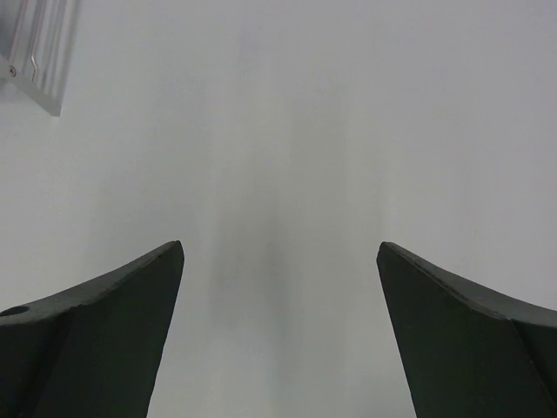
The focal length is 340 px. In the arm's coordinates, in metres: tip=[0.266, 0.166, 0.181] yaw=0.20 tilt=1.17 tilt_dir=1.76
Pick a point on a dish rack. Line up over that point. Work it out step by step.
Dish rack: pixel (33, 25)
Going straight down, the gripper lands at: (278, 279)
Error right in the picture ≈ -0.256 m
Error up in the picture ≈ 0.259 m
Picture right, in the arm's axes = (cos(yaw), sin(yaw)) = (cos(0.20), sin(0.20)) = (0.980, 0.199)
Picture up, in the arm's axes = (-sin(yaw), cos(yaw)) = (-0.199, 0.980)
Move = error right * picture right + error up * picture up = -0.256 * (0.980, 0.199) + 0.259 * (-0.199, 0.980) = (-0.302, 0.203) m
Target = tip + move = (0.266, 0.166) + (-0.302, 0.203) = (-0.036, 0.369) m
Length of the move = sqrt((-0.302)^2 + 0.203^2) = 0.364 m
Lined up before the move (within 0.02 m)? 0.364 >= 0.02, so no
